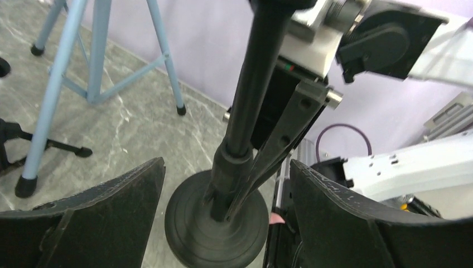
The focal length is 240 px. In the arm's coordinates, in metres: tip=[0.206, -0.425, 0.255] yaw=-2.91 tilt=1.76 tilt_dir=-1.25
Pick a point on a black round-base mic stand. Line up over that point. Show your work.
Black round-base mic stand: at (214, 240)
Where the gripper would land: (218, 175)
Gap right in the picture ≈ 0.036 m
Gap up in the picture ≈ 0.011 m (as if seen from straight overhead; perspective puts the point's pixel below the landing spot)
Picture right, in the arm's axes = (cos(yaw), sin(yaw)) = (cos(-2.91), sin(-2.91)) = (-0.973, -0.230)
Picture up, in the arm's axes = (-sin(yaw), cos(yaw)) = (0.230, -0.973)
Move = gap right * picture right + gap up * picture up = 0.036 * (-0.973, -0.230) + 0.011 * (0.230, -0.973) = (-0.032, -0.019) m
Target = tip + move = (0.206, -0.425) + (-0.032, -0.019) = (0.174, -0.444) m
Distance to move = sqrt((-0.032)^2 + (-0.019)^2) = 0.037 m
Lined up before the move (within 0.02 m)? 0.037 >= 0.02, so no
